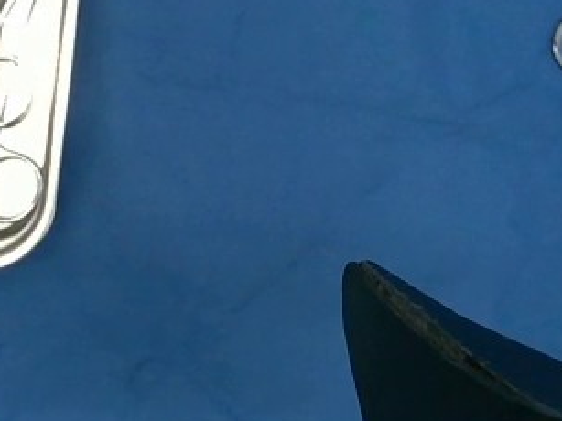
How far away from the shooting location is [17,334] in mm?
303

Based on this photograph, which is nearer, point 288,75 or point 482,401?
point 482,401

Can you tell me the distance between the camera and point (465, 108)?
0.35m

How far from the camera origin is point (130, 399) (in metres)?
0.32

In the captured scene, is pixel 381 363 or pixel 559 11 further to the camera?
pixel 559 11

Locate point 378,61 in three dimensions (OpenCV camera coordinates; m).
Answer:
(0.043, -0.068, 0.334)

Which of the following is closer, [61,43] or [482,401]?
[482,401]

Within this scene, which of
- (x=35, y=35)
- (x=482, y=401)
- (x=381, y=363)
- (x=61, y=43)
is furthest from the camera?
(x=35, y=35)

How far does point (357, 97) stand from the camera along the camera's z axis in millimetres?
333

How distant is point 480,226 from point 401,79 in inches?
3.11

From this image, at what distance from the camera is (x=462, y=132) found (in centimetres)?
34.8

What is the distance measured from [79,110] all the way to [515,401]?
0.25 m

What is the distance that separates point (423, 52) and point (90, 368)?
0.681 feet

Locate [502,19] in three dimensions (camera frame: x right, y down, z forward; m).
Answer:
(0.101, -0.089, 0.348)

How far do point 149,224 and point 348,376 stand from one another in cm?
11.8

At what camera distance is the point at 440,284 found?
0.35 m

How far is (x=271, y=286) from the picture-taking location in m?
0.33

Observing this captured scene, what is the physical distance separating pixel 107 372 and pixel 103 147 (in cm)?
10.0

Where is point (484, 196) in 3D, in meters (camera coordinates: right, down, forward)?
(0.094, -0.007, 0.354)

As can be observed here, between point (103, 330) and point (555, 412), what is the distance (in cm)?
26.0

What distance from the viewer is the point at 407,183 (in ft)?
1.13

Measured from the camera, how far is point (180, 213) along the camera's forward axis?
31.7cm

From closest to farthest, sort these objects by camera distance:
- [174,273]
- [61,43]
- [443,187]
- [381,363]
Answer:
[381,363] < [61,43] < [174,273] < [443,187]
